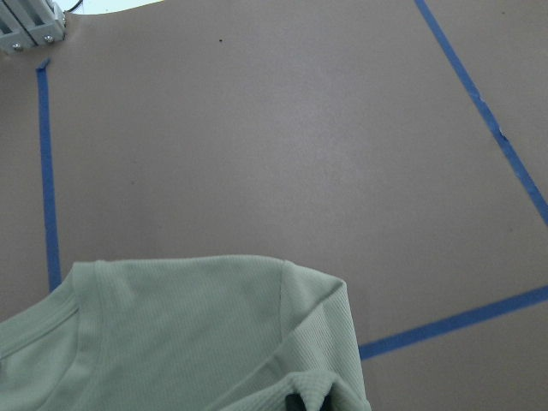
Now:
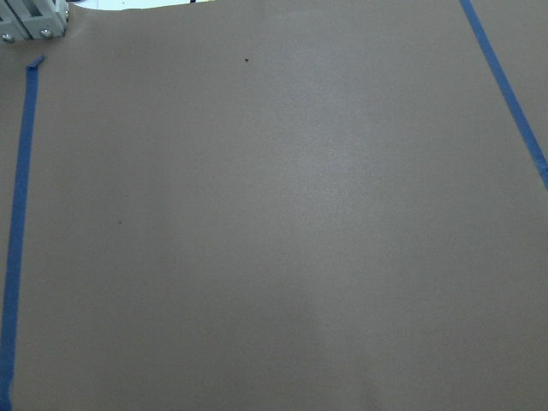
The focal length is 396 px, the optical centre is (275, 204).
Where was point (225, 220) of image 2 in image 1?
[219, 170]
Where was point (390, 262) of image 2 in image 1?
[357, 185]
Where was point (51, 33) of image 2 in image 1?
[53, 38]
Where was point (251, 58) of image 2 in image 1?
[224, 38]
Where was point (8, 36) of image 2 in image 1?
[18, 45]
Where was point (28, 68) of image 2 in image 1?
[38, 70]
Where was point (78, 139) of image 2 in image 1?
[89, 122]
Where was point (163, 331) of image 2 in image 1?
[179, 260]
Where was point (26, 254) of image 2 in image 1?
[60, 217]
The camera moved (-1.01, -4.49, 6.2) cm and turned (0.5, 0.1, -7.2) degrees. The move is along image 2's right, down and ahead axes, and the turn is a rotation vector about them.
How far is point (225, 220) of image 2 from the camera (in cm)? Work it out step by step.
In image 1: (219, 170)
Lens distortion: small
Without the rotation = (219, 170) rotated by (-0.5, -0.1, 7.2) degrees = (223, 167)
Parallax in y = 167 − 220 = -53 px
Pixels from centre = 167 − 204 = -37 px
Depth = (focal length × move down − pixels from centre × move ahead) ÷ parallax = (396 × (-4.49) − (-37) × 6.2) ÷ (-53) = (-1778.04 − (-229.4)) ÷ (-53) = -1548.64 ÷ (-53) = 29.2 cm
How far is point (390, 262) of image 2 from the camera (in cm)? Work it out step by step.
In image 1: (357, 185)
Lens distortion: small
Without the rotation = (357, 185) rotated by (-0.5, -0.1, 7.2) degrees = (358, 199)
Parallax in y = 199 − 262 = -63 px
Pixels from centre = 199 − 204 = -5 px
Depth = (focal length × move down − pixels from centre × move ahead) ÷ parallax = (396 × (-4.49) − (-5) × 6.2) ÷ (-63) = (-1778.04 − (-31)) ÷ (-63) = -1747.04 ÷ (-63) = 27.7 cm
